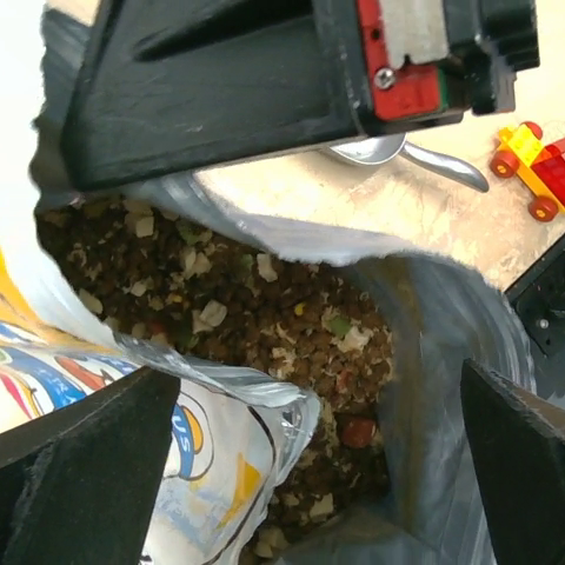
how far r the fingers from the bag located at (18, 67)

4.0 inches.

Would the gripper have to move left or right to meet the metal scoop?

I'd say right.

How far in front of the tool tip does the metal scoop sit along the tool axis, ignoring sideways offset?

About 12.5 inches along the axis.

